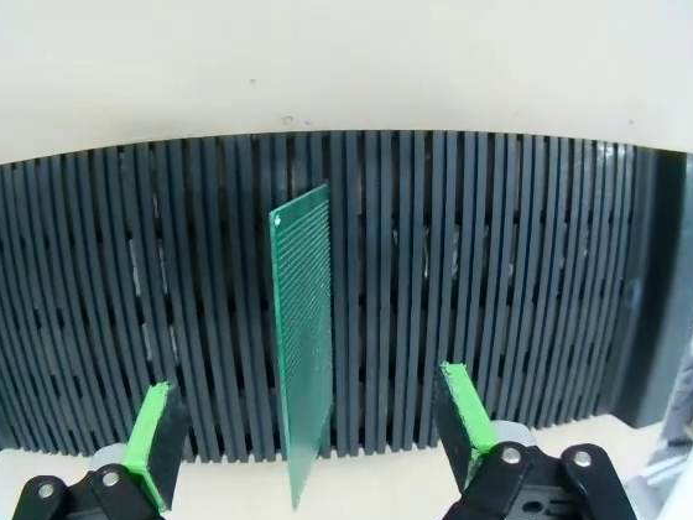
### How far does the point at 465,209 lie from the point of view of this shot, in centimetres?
roughly 20.8 cm

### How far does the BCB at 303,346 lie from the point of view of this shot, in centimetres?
roughly 16.9 cm

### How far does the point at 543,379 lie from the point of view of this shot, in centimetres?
roughly 24.4 cm

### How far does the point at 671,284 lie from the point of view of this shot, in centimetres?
roughly 21.3 cm

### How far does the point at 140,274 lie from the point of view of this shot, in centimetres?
roughly 19.7 cm

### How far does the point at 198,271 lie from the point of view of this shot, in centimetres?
roughly 20.4 cm

